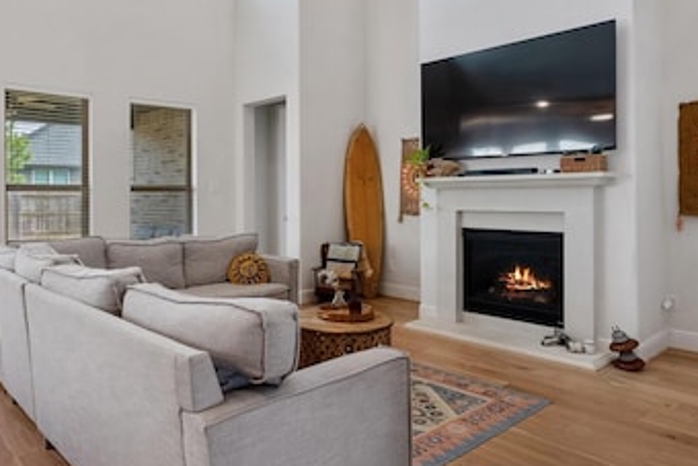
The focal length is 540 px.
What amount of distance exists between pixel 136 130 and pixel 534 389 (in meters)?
4.36

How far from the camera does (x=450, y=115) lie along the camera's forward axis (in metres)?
4.69

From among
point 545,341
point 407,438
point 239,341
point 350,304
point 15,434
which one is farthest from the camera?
point 545,341

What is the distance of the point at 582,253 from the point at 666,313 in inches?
34.5

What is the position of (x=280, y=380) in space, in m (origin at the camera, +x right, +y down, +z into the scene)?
(-0.21, 0.41, 1.56)

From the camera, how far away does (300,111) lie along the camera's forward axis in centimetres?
564

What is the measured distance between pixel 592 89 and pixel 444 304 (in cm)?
201

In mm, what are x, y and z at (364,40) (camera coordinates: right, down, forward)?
(141, -2279, 6278)

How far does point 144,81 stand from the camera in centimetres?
540

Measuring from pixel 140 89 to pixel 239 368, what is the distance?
472cm

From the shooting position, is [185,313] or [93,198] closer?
[185,313]

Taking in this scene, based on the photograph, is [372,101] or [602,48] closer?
[602,48]

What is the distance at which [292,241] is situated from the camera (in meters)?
5.89

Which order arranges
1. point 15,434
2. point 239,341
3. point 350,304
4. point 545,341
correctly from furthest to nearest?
point 545,341 > point 350,304 > point 15,434 > point 239,341

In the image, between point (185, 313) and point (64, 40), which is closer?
point (185, 313)

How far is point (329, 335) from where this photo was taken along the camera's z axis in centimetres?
313

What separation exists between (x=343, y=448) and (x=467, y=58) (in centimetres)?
365

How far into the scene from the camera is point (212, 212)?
6130 mm

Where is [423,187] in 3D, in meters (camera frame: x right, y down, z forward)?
(0.62, -0.42, 4.93)

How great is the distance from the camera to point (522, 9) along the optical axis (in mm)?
4299

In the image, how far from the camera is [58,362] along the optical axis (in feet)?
6.82

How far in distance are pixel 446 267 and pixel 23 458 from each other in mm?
3421

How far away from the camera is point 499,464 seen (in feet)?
8.41
